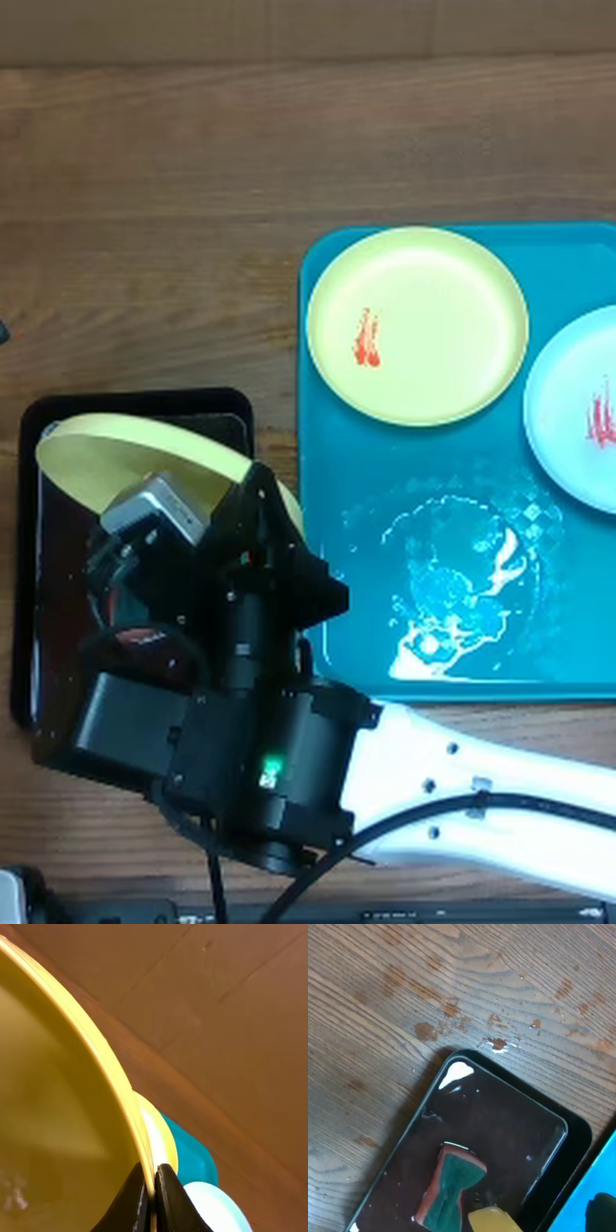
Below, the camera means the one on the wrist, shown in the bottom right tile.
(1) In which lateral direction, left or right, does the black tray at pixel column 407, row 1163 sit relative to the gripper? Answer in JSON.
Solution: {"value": "left"}
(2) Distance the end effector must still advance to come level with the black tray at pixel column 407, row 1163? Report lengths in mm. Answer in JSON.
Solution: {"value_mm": 212}
